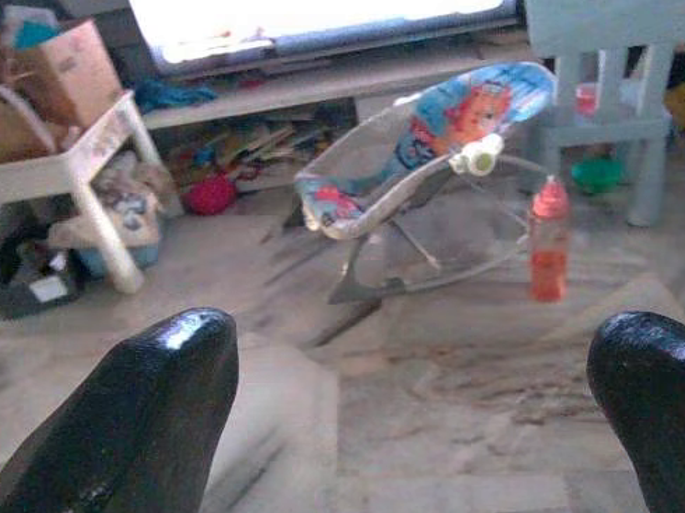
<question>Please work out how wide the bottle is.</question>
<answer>7.7 centimeters</answer>
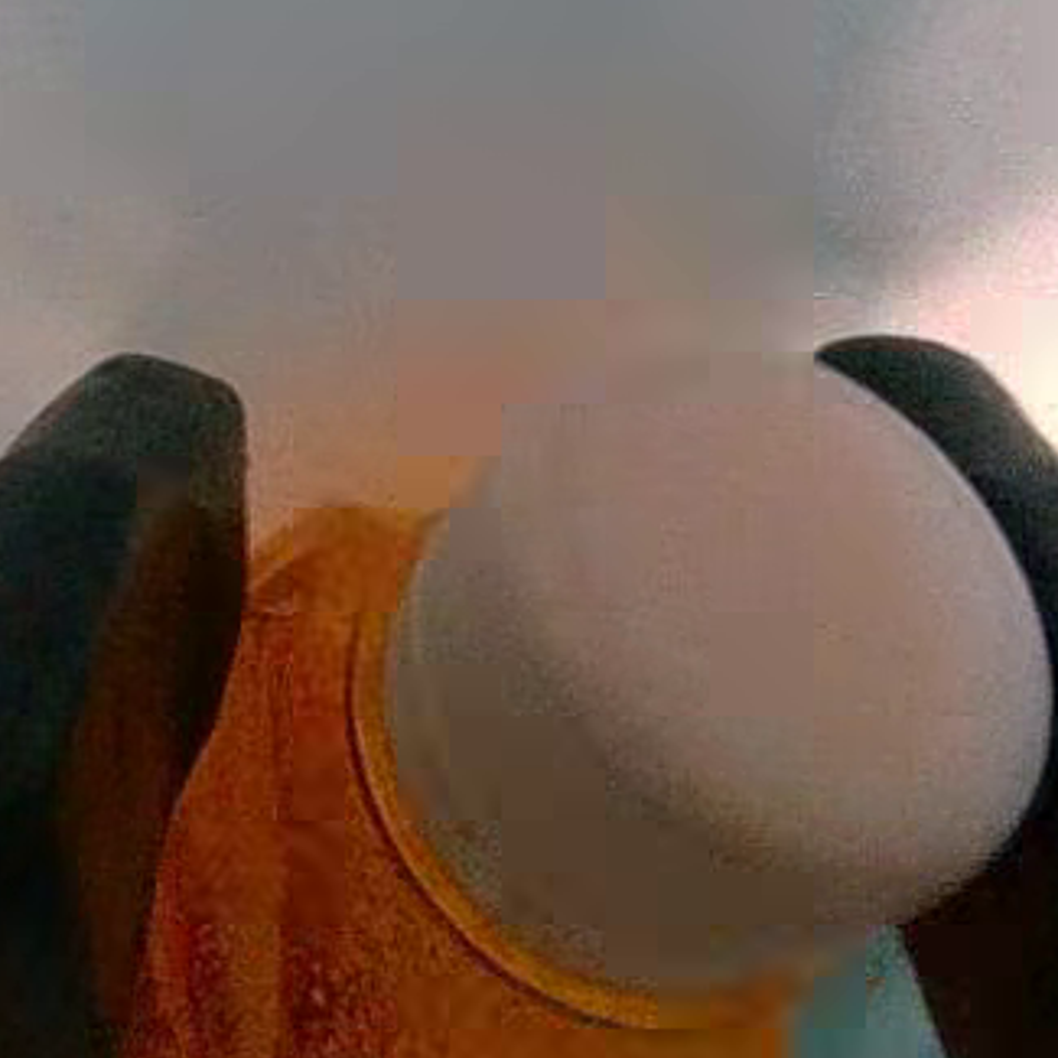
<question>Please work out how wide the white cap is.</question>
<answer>3.2 centimeters</answer>
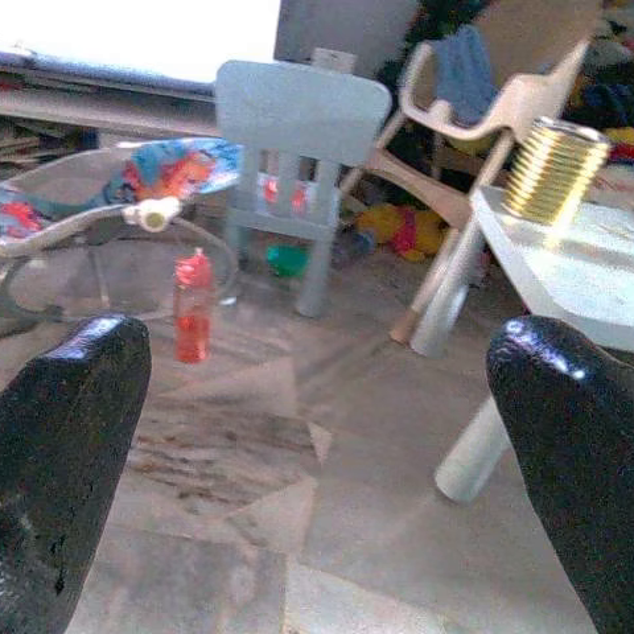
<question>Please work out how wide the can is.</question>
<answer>14.7 centimeters</answer>
